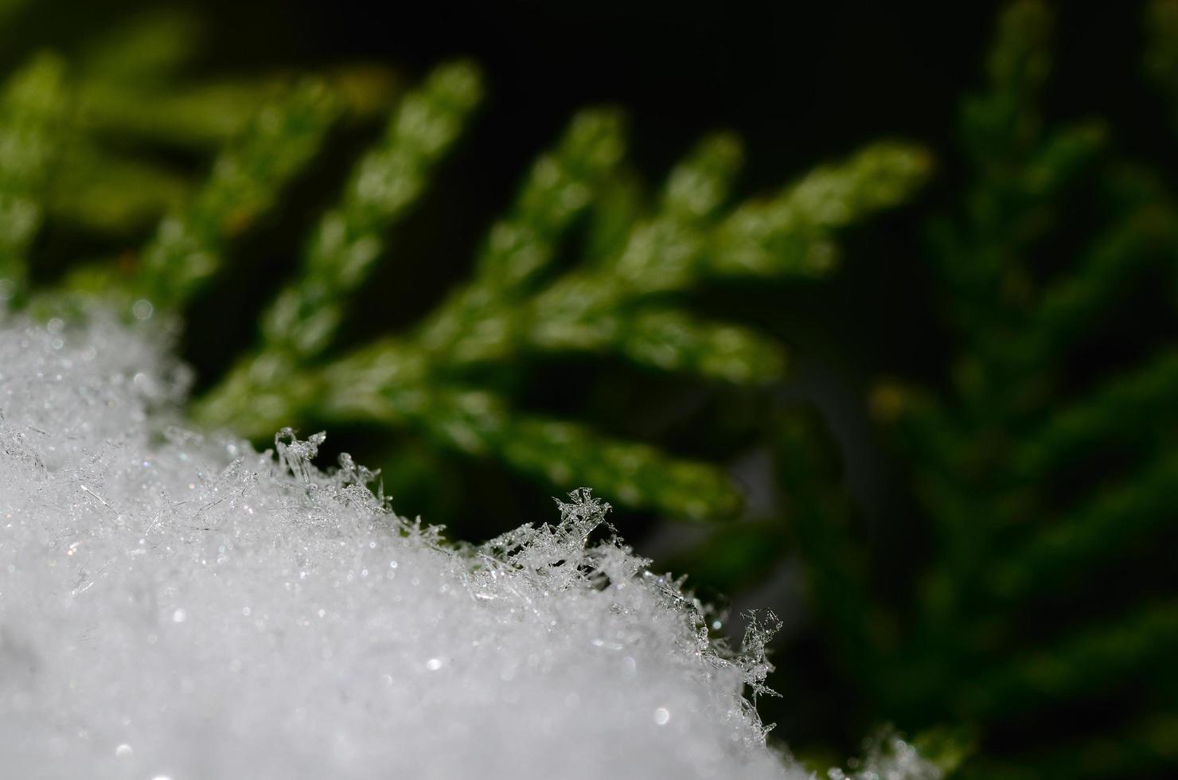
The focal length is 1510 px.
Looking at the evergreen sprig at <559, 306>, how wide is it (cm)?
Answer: 1.7 centimeters
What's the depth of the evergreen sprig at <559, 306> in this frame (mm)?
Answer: 56 millimeters
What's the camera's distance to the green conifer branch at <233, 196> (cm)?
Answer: 5.4 centimeters
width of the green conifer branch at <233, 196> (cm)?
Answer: 0.2 centimeters
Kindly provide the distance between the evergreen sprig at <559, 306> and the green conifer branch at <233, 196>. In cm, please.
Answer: 1.2 centimeters
